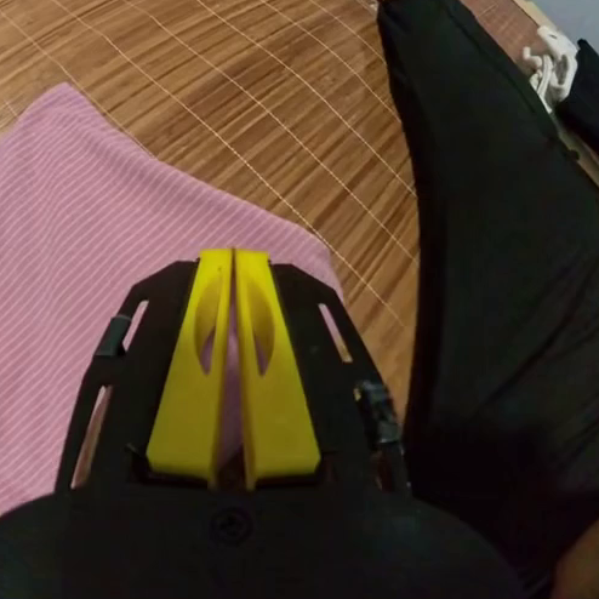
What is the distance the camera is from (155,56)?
27.1cm

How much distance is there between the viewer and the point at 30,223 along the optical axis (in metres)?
0.180

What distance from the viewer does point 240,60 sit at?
1.001 ft

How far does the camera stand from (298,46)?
13.17 inches

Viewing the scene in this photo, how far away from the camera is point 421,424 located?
31.9 cm

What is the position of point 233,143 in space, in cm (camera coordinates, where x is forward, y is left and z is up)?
(29.0, 5.8, 14.3)

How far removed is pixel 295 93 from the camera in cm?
32.2

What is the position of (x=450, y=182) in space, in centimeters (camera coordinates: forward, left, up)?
(32.0, -15.6, 11.2)

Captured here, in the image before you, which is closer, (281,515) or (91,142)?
(281,515)

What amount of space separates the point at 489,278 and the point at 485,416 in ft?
0.391

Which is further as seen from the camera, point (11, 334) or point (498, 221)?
point (498, 221)

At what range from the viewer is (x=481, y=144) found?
0.299m

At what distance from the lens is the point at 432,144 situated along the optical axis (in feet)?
1.099

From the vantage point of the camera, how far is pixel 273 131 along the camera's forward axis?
0.307 metres

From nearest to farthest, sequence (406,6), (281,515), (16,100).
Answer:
(281,515)
(16,100)
(406,6)

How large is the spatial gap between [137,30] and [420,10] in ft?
1.172

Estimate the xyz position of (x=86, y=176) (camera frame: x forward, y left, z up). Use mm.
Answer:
(192, 142, 82)

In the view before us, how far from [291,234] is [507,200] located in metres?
0.211

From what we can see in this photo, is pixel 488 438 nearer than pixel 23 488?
No

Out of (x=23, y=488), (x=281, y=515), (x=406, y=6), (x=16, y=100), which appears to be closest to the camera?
(x=281, y=515)

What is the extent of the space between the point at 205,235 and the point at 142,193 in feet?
0.171

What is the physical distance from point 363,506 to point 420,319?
308mm

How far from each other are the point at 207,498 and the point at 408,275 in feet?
1.055
